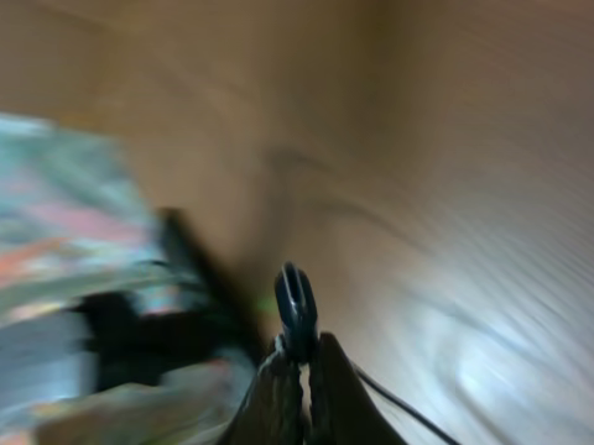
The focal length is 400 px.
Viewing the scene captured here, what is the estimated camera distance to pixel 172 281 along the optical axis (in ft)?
1.739

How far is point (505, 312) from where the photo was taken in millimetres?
256

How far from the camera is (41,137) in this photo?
0.769 meters

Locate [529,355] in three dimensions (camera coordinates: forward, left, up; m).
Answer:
(0.246, -0.142, -0.082)

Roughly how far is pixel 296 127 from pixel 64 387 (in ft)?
0.993

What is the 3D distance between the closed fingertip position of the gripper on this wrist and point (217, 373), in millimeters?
348

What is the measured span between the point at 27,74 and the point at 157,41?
257mm

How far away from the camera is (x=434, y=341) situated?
11.47 inches

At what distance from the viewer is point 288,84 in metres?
0.407

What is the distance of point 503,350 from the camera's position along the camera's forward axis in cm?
25.7

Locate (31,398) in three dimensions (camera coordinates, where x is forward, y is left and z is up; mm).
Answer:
(299, 200, -133)

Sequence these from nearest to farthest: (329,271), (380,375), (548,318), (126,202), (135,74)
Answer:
(548,318)
(380,375)
(329,271)
(135,74)
(126,202)

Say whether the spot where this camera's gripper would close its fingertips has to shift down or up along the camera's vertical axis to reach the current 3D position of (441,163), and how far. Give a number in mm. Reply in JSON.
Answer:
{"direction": "up", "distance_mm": 77}

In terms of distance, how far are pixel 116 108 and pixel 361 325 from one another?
0.661 m

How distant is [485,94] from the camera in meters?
0.267

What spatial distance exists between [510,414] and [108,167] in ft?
2.862

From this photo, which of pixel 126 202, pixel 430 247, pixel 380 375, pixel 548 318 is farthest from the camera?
pixel 126 202

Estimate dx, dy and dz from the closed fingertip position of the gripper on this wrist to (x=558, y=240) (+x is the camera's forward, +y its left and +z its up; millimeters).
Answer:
(140, -155, 24)

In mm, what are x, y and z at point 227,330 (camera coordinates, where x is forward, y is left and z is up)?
(430, 75, -116)

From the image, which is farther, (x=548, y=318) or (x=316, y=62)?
(x=316, y=62)

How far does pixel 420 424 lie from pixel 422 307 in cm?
8.8

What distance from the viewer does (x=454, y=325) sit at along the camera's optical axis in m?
0.281

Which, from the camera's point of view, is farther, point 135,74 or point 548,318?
point 135,74

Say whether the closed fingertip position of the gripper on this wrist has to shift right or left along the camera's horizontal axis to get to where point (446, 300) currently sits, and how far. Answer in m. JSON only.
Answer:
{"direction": "right", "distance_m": 0.107}

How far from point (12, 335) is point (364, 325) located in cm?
28.9

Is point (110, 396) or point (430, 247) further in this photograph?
point (110, 396)

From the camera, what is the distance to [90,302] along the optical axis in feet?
1.236
